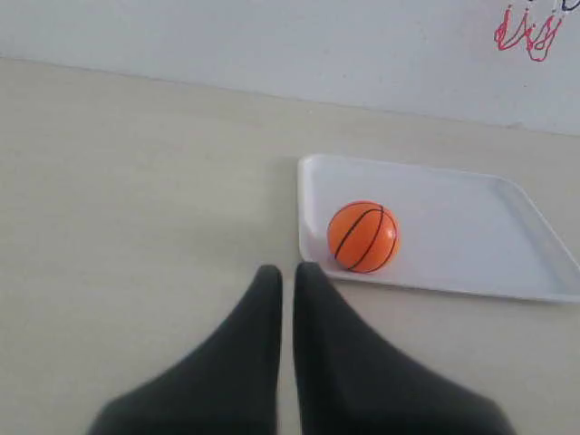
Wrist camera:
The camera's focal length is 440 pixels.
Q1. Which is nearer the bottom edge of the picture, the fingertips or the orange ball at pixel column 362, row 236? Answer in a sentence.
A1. The fingertips are closer to the bottom edge than the orange ball at pixel column 362, row 236.

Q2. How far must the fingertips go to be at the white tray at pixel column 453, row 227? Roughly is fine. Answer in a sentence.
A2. Distance from the claw tips to the white tray at pixel column 453, row 227 is estimated at 37 centimeters.

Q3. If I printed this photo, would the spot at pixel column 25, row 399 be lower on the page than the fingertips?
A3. Yes.

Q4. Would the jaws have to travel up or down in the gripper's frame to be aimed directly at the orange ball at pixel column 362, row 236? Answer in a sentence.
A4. For pointing at the orange ball at pixel column 362, row 236, the required vertical shift in the gripper's frame is down.

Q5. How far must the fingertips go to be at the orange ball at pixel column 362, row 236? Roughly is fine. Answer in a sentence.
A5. Distance from the claw tips to the orange ball at pixel column 362, row 236 is estimated at 23 centimeters.

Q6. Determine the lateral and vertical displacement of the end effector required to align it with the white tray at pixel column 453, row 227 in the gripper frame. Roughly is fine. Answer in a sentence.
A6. To center the white tray at pixel column 453, row 227 on the tool axis, the gripper moves 16 centimeters right and 11 centimeters down.

